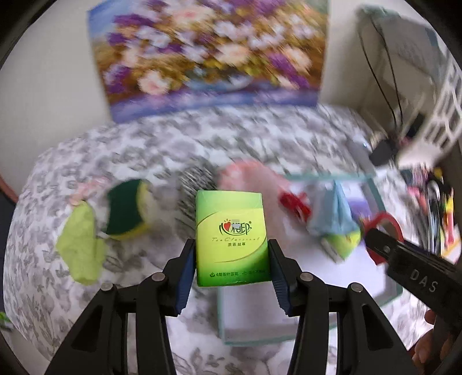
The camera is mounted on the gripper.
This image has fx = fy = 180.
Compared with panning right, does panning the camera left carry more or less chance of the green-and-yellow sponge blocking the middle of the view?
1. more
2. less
1
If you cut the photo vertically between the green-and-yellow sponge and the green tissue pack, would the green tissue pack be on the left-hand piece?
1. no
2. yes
1
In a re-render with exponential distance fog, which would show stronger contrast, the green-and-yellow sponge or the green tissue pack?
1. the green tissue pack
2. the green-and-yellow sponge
1
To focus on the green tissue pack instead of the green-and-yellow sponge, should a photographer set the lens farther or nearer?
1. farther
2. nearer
2
